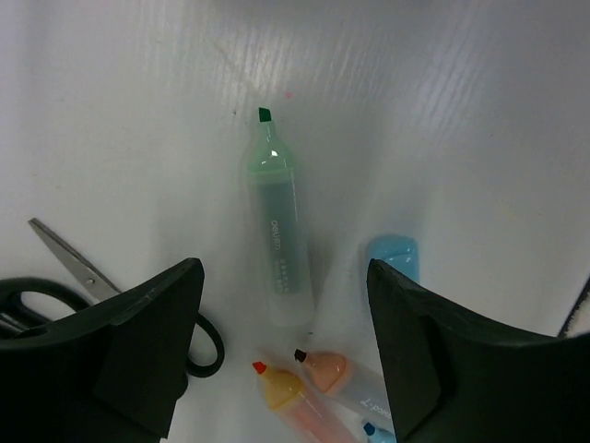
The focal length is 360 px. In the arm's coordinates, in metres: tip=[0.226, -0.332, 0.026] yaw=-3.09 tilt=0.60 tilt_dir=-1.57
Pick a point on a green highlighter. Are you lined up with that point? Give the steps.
Green highlighter: pixel (281, 242)
Going straight down, the gripper lands at: (283, 249)
Gap right in the image: about -0.001 m
Gap up in the image: about 0.004 m
Image right, in the arm's axes = (cos(yaw), sin(yaw)) = (cos(-3.09), sin(-3.09)) = (-0.999, -0.052)
Image up, in the arm's axes = (-sin(yaw), cos(yaw)) = (0.052, -0.999)
Move = gap right * image right + gap up * image up = -0.001 * (-0.999, -0.052) + 0.004 * (0.052, -0.999) = (0.001, -0.004) m
New position = tip + move = (0.226, -0.332) + (0.001, -0.004) = (0.227, -0.336) m
Distance to move = sqrt(0.001^2 + (-0.004)^2) = 0.004 m
Lined up (within 0.02 m)? 0.004 < 0.02, so yes
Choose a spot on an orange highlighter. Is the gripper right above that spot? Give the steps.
Orange highlighter: pixel (324, 367)
Going straight down, the gripper lands at: (283, 249)
Gap right in the image: about 0.021 m
Gap up in the image: about -0.067 m
Image right, in the arm's axes = (cos(yaw), sin(yaw)) = (cos(-3.09), sin(-3.09)) = (-0.999, -0.052)
Image up, in the arm's axes = (-sin(yaw), cos(yaw)) = (0.052, -0.999)
Move = gap right * image right + gap up * image up = 0.021 * (-0.999, -0.052) + (-0.067) * (0.052, -0.999) = (-0.024, 0.066) m
New position = tip + move = (0.226, -0.332) + (-0.024, 0.066) = (0.202, -0.266) m
Distance to move = sqrt((-0.024)^2 + 0.066^2) = 0.070 m
Lined up (within 0.02 m)? 0.070 >= 0.02, so no
